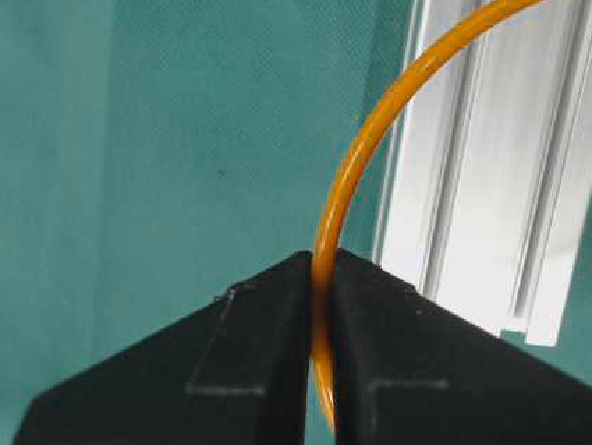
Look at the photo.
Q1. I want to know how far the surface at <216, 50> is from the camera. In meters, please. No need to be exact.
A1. 0.29 m

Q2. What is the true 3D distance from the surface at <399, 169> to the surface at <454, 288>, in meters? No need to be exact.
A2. 0.05 m

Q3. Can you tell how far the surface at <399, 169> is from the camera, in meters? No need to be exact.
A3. 0.27 m

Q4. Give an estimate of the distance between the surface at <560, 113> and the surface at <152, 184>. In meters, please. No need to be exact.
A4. 0.13 m

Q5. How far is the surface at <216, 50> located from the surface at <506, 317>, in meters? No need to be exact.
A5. 0.13 m

